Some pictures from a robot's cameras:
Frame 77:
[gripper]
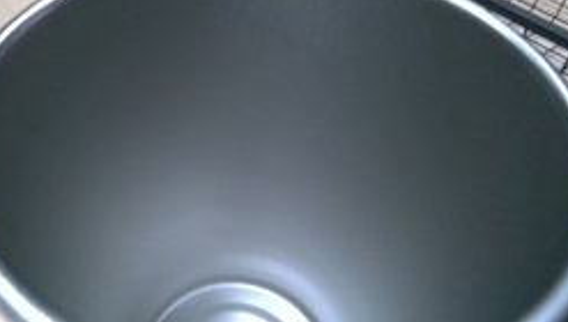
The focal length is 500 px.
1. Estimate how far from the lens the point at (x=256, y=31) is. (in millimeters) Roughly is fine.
Around 92 millimetres.
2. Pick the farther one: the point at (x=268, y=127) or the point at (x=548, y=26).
Looks like the point at (x=548, y=26).
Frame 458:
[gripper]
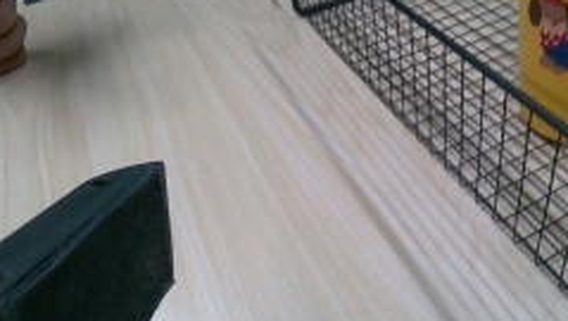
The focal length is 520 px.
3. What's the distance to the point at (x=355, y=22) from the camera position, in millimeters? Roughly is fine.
I'd estimate 370 millimetres.
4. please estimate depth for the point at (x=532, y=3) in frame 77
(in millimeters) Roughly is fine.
Estimated at 314 millimetres.
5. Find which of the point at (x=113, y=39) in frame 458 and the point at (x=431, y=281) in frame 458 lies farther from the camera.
The point at (x=113, y=39) in frame 458.
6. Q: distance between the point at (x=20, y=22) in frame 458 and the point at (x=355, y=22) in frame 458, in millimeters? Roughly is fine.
My estimate is 244 millimetres.
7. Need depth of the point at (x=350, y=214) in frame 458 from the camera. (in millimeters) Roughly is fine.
Roughly 243 millimetres.
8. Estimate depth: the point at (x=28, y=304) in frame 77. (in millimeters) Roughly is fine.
The point at (x=28, y=304) in frame 77 sits about 39 millimetres away.
